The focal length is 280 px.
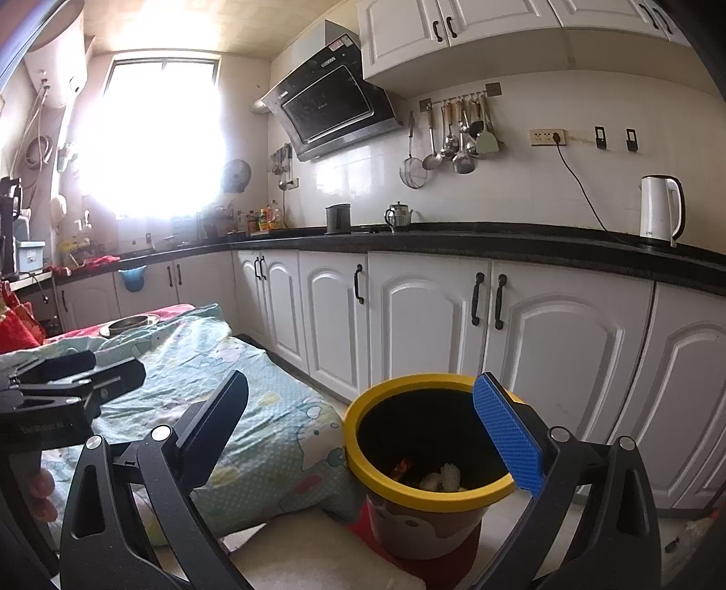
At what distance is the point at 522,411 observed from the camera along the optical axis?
79 millimetres

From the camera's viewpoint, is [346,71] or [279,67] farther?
[279,67]

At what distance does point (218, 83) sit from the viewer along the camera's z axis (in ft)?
5.77

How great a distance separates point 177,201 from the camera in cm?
179.2

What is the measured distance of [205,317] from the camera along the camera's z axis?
64.3 cm

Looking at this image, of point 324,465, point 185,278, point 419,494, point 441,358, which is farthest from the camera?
point 185,278

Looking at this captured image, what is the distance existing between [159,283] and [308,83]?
1.48 metres

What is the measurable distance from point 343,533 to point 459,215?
1235mm

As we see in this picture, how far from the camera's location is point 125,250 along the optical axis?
1.54 meters

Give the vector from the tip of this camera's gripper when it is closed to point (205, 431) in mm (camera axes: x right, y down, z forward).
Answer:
(-52, 7, -56)

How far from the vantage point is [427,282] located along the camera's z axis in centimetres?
72.0

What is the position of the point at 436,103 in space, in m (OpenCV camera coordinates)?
(0.369, -0.948, 1.080)

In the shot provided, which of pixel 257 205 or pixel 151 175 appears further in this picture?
pixel 257 205

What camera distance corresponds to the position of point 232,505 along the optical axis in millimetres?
185

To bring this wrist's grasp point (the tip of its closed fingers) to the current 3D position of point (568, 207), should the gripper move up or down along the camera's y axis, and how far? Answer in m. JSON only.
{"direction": "up", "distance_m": 0.385}

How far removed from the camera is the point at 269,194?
2.30m

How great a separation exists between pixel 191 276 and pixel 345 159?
121.7 cm

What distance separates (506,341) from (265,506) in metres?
0.59

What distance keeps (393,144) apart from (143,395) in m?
1.49

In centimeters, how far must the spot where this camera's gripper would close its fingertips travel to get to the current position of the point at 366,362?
85.5

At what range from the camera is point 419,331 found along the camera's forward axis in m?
0.77

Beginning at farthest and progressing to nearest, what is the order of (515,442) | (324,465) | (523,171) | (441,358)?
(523,171)
(441,358)
(324,465)
(515,442)

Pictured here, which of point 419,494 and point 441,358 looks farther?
point 441,358

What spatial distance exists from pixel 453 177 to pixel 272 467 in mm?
1272

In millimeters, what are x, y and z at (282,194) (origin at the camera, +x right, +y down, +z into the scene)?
(-657, -872, 2155)

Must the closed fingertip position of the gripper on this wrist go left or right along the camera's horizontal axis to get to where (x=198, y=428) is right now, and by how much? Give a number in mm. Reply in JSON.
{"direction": "left", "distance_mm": 53}

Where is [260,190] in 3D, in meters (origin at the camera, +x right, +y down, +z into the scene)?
(-0.898, -0.962, 2.252)
